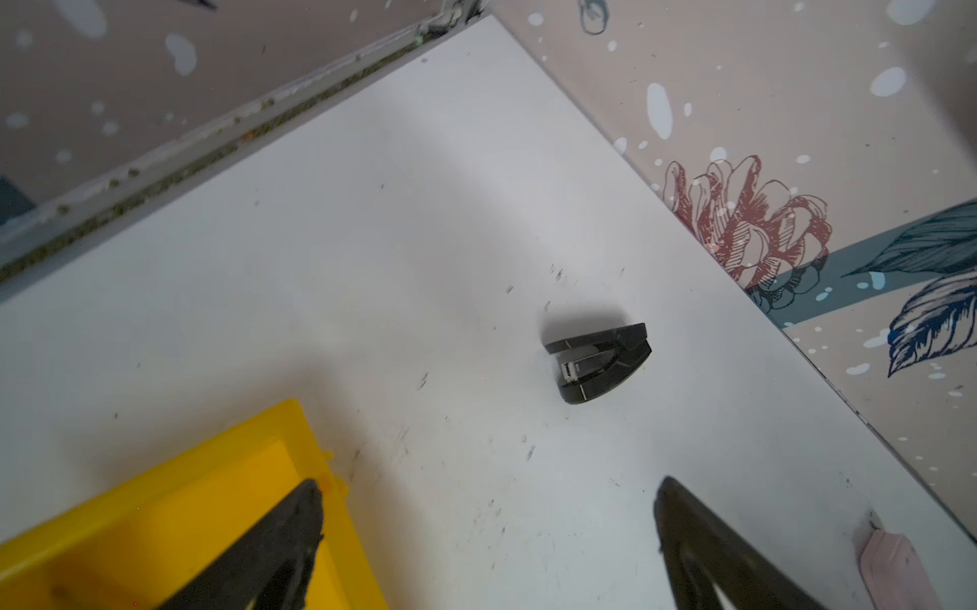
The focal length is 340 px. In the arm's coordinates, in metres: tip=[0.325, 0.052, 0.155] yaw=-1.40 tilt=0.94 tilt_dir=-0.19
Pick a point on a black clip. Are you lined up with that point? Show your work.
Black clip: pixel (608, 354)
Going straight down, the gripper lands at: (377, 470)
Offset right in the picture ≈ 0.185 m
Offset up in the picture ≈ 0.083 m
Picture right, in the arm's axes = (cos(yaw), sin(yaw)) = (cos(-1.40), sin(-1.40)) = (0.170, -0.985)
Picture up, in the arm's axes = (-sin(yaw), cos(yaw)) = (0.985, 0.170)
Move = offset right × picture right + offset up × picture up = 0.185 × (0.170, -0.985) + 0.083 × (0.985, 0.170) = (0.113, -0.168) m
Goal = tip + move = (0.325, 0.052) + (0.113, -0.168) = (0.438, -0.116) m
Length of the move = √(0.113² + (-0.168)²) = 0.202 m
Lined up (within 0.02 m)? 0.202 ≥ 0.02, so no
